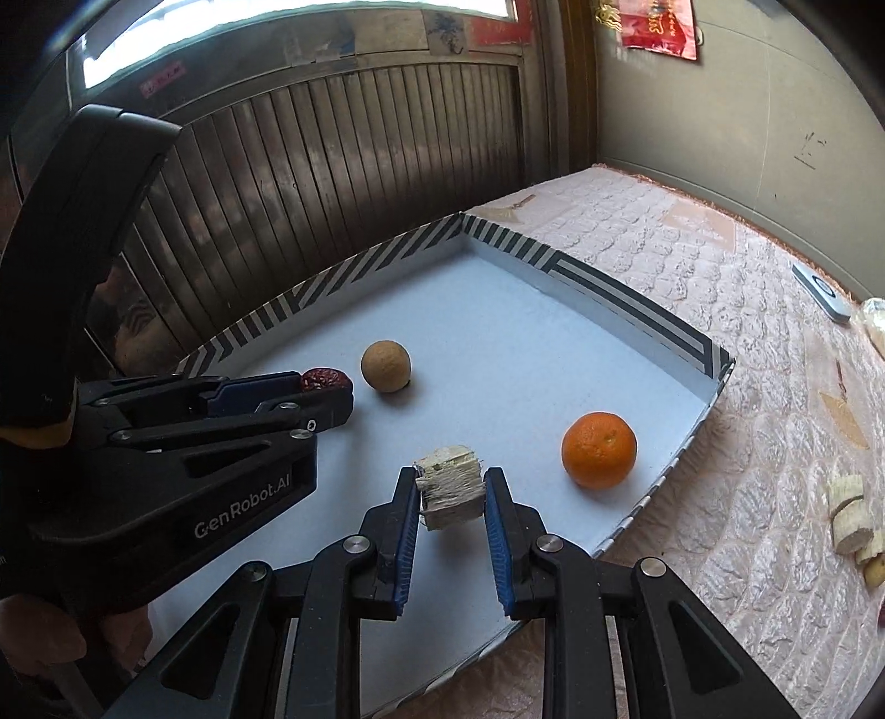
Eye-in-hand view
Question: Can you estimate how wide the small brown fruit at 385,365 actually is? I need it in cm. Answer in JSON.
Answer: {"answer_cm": 2.6}

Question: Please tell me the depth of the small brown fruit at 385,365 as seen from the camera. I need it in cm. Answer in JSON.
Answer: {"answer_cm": 16.7}

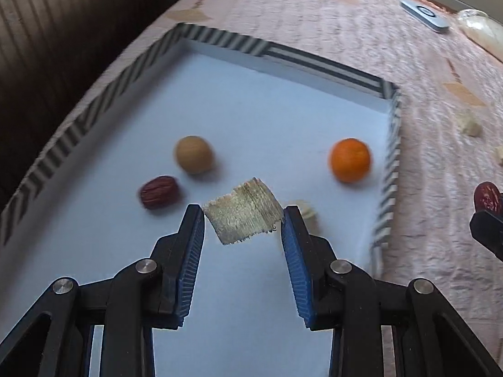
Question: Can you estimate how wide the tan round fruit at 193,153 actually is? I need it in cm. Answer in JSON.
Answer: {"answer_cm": 2.4}

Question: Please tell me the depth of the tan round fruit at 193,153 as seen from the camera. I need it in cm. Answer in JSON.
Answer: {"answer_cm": 18.5}

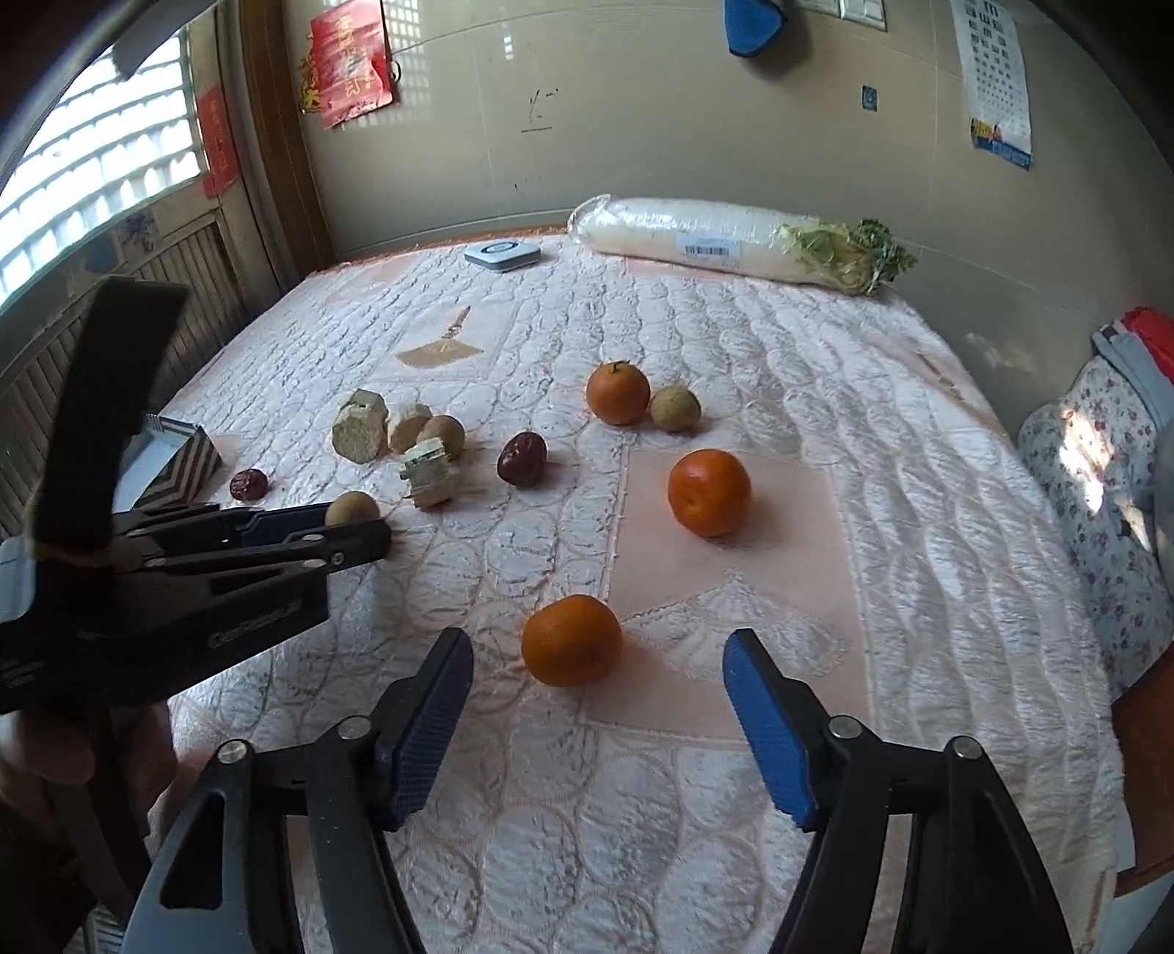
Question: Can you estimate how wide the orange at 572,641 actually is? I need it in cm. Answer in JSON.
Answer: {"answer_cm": 3.1}

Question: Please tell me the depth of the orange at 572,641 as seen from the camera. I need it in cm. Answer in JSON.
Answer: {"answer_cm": 12.8}

